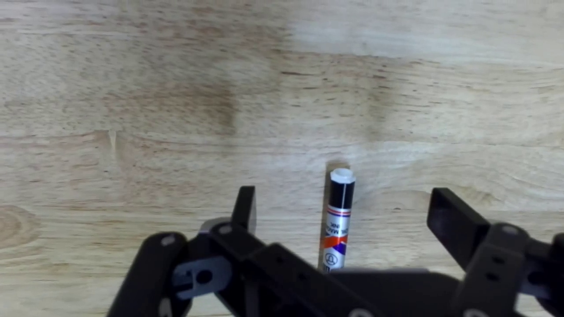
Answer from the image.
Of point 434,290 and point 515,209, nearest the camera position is point 434,290.
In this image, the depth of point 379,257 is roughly 24.6 cm.
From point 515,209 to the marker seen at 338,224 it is 13.9 cm.
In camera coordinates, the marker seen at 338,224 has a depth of 21.2 cm.
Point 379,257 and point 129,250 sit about 18.1 cm from each other.
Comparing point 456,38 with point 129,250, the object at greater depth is point 129,250.
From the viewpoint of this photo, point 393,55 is 18.9 cm away.
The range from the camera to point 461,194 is 23.1 cm.
